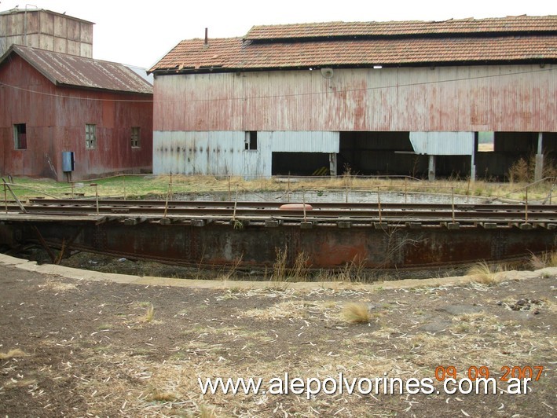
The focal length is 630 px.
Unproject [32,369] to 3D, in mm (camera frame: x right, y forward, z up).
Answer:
(-2440, 6241, -1594)

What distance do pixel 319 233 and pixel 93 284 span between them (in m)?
6.22

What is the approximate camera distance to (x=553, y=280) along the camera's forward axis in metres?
9.97

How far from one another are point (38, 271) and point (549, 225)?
35.9ft

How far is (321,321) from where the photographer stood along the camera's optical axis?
7950 mm

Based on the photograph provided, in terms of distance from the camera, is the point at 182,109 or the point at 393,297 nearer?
the point at 393,297

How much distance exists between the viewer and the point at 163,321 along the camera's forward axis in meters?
7.93

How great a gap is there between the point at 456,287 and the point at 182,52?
27175 millimetres

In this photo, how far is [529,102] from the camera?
93.5 feet

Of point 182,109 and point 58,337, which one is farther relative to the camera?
point 182,109

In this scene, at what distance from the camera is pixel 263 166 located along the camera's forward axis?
105ft

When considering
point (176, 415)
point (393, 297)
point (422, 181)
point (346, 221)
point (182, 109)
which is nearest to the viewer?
point (176, 415)

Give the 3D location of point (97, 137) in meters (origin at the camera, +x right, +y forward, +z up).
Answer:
(-9.75, 33.93, 3.84)

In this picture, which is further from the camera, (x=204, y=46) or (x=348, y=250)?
(x=204, y=46)

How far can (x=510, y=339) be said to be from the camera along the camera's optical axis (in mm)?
7131

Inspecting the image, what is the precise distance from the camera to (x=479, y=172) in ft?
115

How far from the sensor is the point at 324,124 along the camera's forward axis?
102ft

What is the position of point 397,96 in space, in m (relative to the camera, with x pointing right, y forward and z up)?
(5.66, 30.02, 5.38)

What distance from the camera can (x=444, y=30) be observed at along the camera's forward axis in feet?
101

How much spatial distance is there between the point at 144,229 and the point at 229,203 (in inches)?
137

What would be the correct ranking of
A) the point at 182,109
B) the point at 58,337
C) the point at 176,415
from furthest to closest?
the point at 182,109
the point at 58,337
the point at 176,415

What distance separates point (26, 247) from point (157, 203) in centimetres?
415

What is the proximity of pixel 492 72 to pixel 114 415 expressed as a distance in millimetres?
27244
